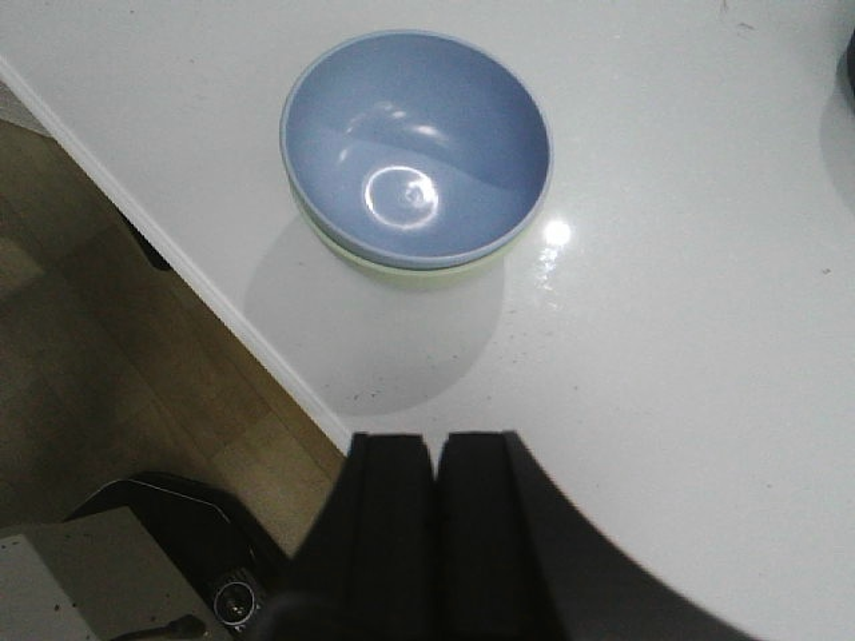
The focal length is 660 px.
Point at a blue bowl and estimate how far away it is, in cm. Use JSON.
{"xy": [417, 140], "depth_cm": 38.1}
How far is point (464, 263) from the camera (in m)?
0.31
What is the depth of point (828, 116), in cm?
43.7
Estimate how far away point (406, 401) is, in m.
0.34
